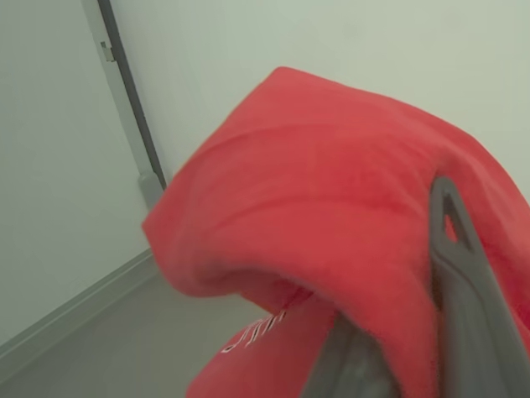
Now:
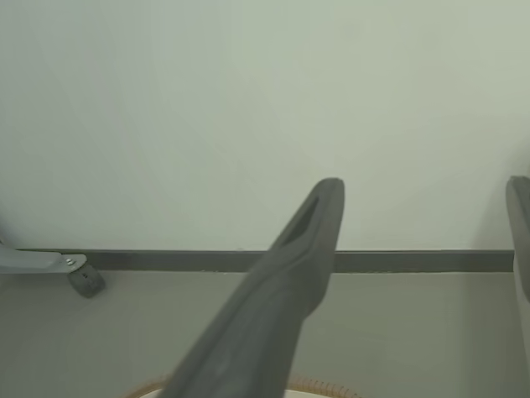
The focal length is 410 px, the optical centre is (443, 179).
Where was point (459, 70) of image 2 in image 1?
out of view
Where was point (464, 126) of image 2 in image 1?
out of view
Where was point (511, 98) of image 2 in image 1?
out of view
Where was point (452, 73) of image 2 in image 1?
out of view
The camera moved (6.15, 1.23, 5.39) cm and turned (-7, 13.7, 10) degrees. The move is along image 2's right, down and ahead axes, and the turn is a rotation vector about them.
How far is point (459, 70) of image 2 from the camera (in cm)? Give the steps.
In image 1: out of view, so can't triangulate
Depth by eye ~ 50.7 cm
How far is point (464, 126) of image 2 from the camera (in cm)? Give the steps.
In image 1: out of view, so can't triangulate
Depth by eye ~ 55.0 cm
